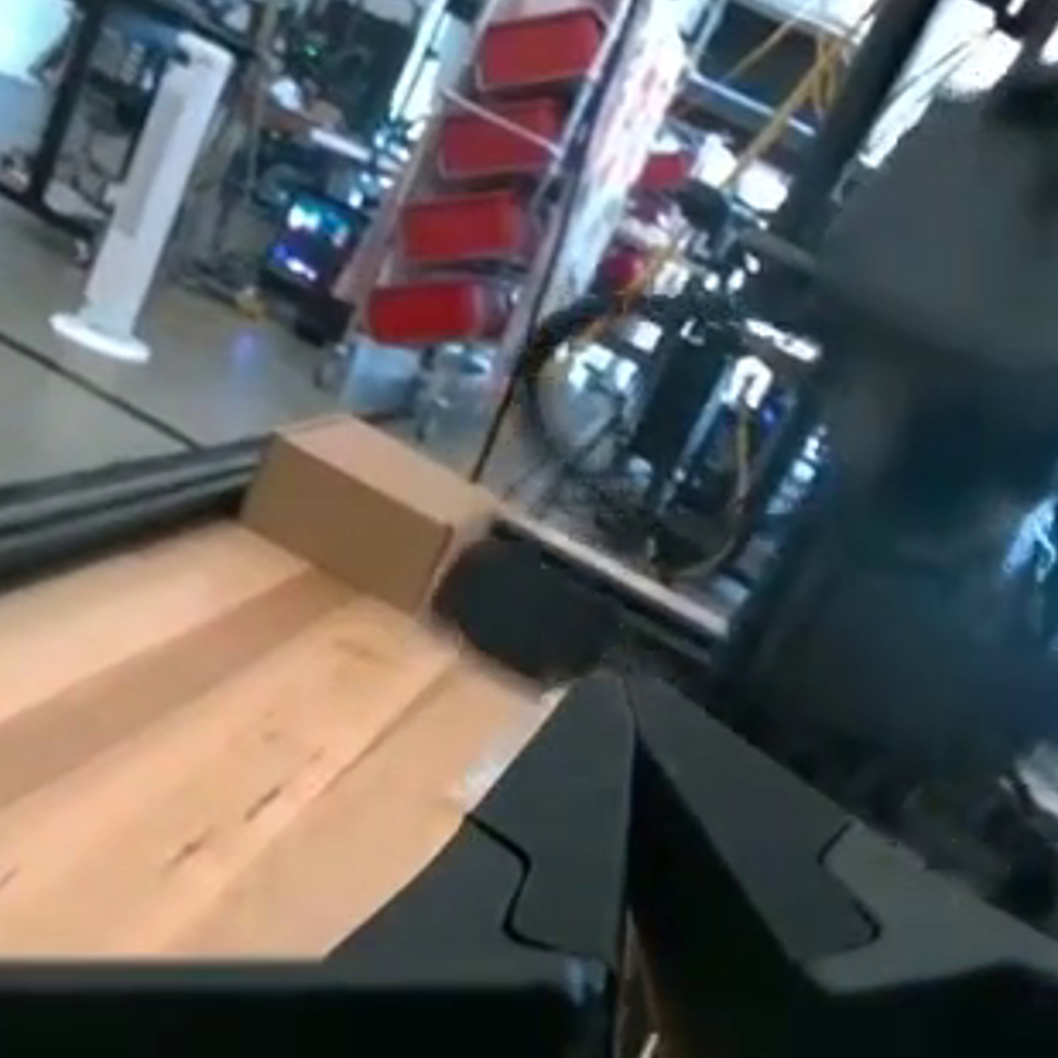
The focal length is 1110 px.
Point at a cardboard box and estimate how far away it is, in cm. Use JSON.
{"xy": [357, 505], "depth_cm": 55.6}
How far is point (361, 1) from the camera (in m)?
4.192
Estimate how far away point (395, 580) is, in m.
0.557
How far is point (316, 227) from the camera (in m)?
4.227
